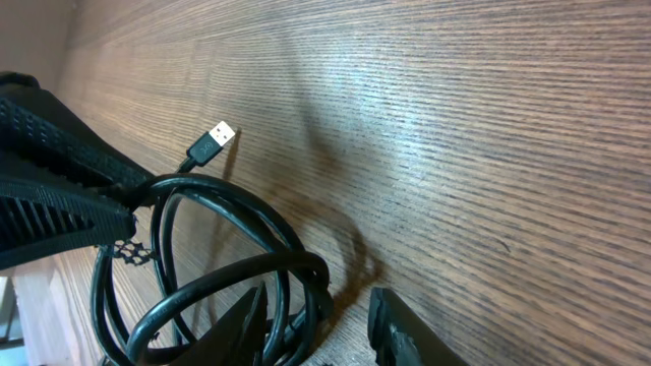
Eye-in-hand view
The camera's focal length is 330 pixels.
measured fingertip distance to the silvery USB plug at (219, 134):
155 mm.
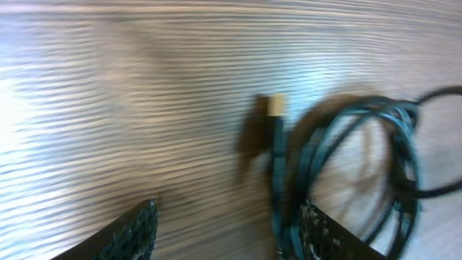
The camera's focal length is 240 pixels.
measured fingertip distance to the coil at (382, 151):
140 mm.
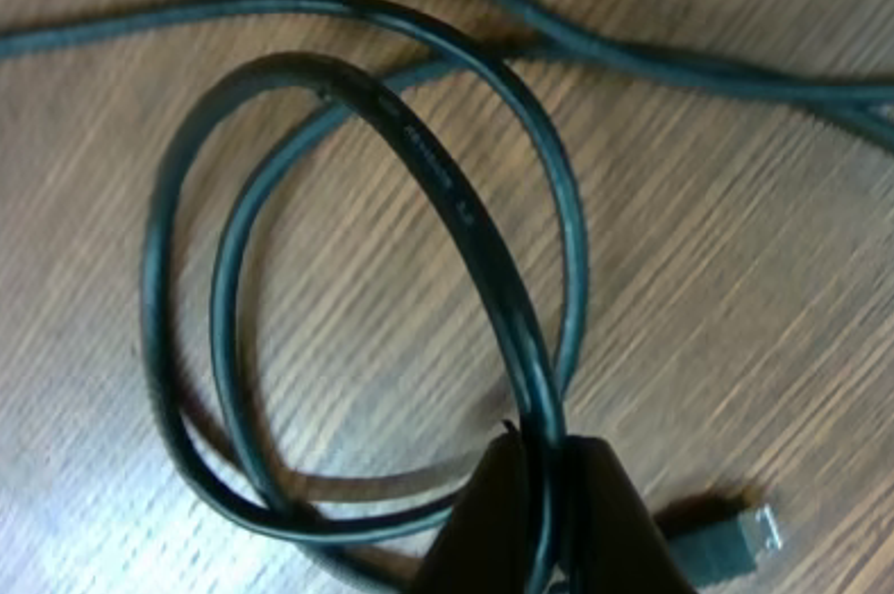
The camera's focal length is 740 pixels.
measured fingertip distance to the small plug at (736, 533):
97 mm.
